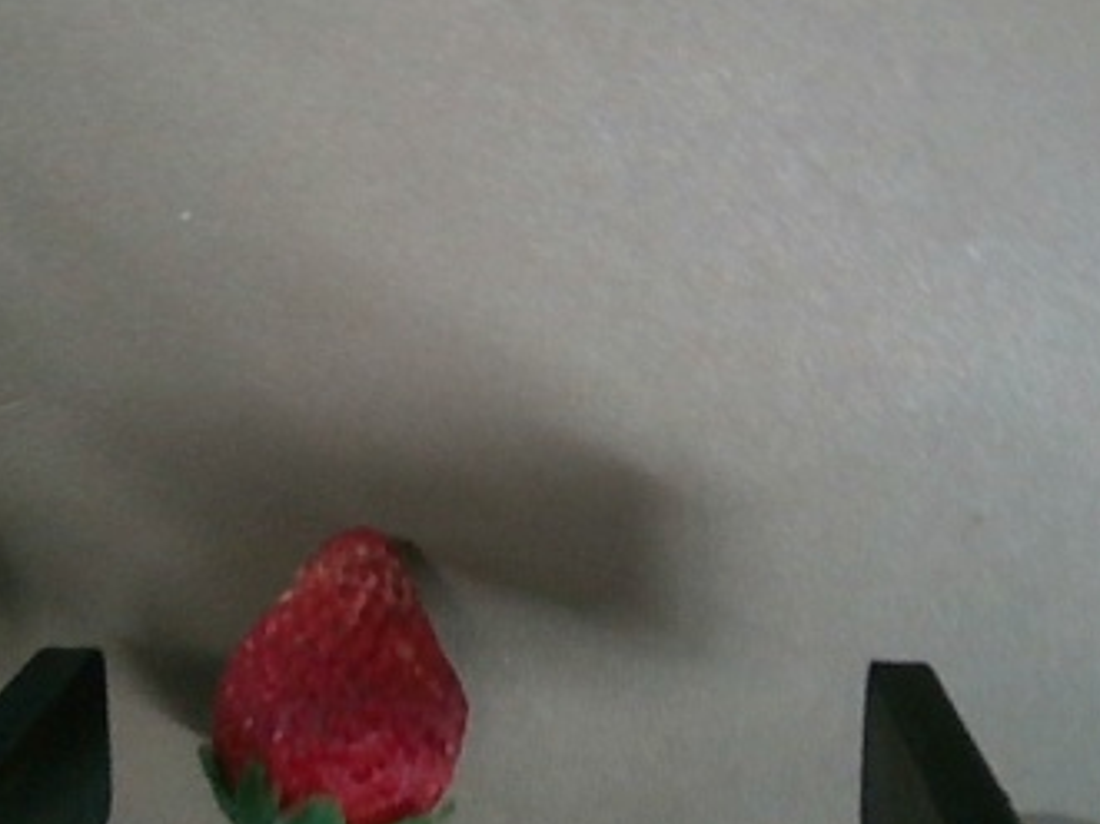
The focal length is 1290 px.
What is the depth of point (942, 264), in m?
0.172
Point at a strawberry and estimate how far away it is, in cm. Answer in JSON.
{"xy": [340, 716], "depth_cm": 14.7}
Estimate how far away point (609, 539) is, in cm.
17.1
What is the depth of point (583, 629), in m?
0.172
